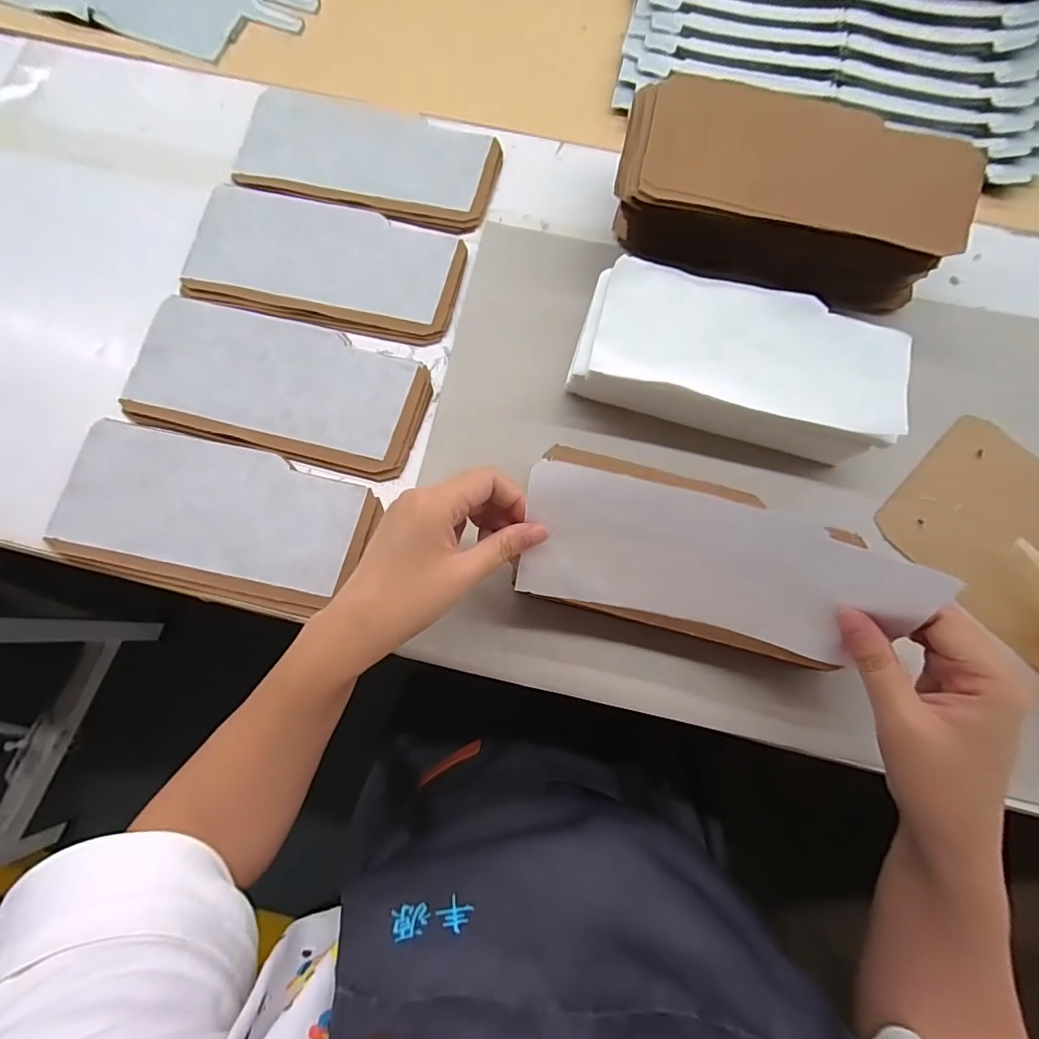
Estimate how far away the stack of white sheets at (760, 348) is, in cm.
37.1
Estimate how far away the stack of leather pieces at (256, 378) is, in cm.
39.5
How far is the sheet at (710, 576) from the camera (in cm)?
28.8
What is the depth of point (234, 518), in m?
0.367
